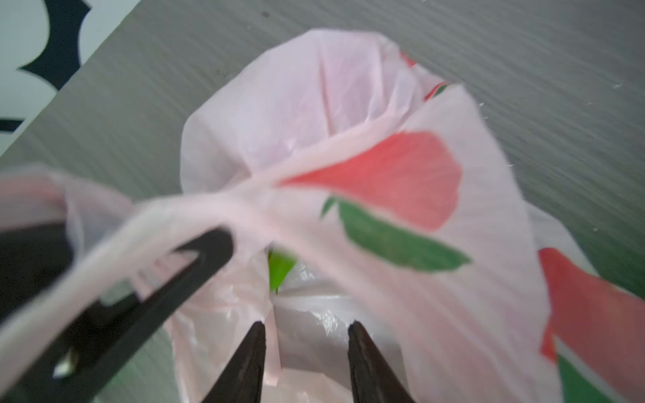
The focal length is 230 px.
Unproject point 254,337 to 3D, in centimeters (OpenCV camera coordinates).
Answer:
(-2.0, 4.5, 8.2)

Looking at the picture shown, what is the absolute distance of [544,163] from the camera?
0.644ft

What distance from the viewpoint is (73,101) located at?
265 millimetres

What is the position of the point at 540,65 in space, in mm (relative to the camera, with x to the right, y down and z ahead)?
(218, -122, 212)

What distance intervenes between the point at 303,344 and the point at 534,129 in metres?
0.27

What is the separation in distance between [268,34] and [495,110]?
0.24m

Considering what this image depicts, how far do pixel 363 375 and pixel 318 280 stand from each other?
115mm

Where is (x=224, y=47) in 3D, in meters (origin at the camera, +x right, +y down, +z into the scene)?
(-0.096, -0.165, 0.256)

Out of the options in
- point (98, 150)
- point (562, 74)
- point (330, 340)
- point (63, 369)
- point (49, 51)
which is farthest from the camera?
point (49, 51)

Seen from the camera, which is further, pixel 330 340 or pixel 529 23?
pixel 529 23

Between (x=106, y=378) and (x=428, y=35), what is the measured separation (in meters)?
0.33

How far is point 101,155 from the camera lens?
0.25 m

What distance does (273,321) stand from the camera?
19.1cm

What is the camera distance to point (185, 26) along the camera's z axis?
10.52 inches

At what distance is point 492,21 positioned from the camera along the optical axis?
0.740ft

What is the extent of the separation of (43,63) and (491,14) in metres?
0.54

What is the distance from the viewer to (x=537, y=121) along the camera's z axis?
20.4 cm

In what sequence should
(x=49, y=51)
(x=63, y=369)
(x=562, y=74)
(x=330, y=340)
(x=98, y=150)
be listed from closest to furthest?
1. (x=63, y=369)
2. (x=330, y=340)
3. (x=562, y=74)
4. (x=98, y=150)
5. (x=49, y=51)

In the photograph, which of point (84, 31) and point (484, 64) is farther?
point (84, 31)

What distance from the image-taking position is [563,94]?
205 millimetres

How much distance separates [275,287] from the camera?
193 millimetres

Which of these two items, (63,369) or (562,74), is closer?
(63,369)
